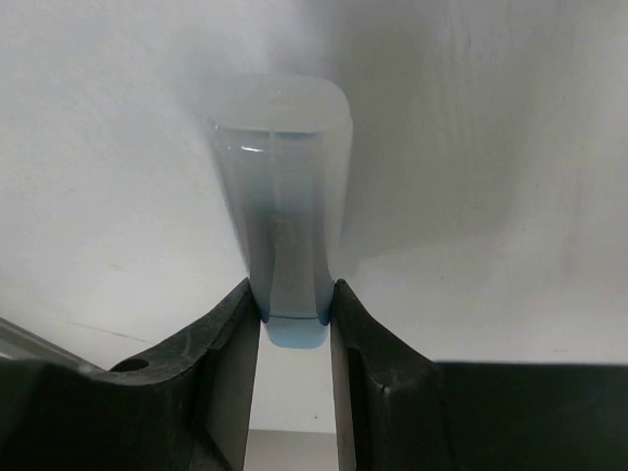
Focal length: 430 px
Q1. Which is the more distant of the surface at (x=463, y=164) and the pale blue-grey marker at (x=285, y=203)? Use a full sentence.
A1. Of the surface at (x=463, y=164) and the pale blue-grey marker at (x=285, y=203), the one farther from the camera is the surface at (x=463, y=164).

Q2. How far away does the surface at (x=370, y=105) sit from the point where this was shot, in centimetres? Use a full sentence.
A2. The camera sees the surface at (x=370, y=105) at a depth of 9.9cm.

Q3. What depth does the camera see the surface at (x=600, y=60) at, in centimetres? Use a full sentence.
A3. The z-distance from the camera to the surface at (x=600, y=60) is 8.4cm.

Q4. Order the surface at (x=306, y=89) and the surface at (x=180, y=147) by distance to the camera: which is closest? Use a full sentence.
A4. Out of the surface at (x=306, y=89) and the surface at (x=180, y=147), closest to the camera is the surface at (x=306, y=89).

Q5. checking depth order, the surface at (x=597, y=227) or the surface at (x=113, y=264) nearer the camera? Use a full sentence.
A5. Comparing the surface at (x=597, y=227) with the surface at (x=113, y=264), the nearer to the camera is the surface at (x=597, y=227).

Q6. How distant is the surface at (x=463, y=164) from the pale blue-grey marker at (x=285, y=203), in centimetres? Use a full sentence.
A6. The real-world distance between the pale blue-grey marker at (x=285, y=203) and the surface at (x=463, y=164) is approximately 5.3cm.

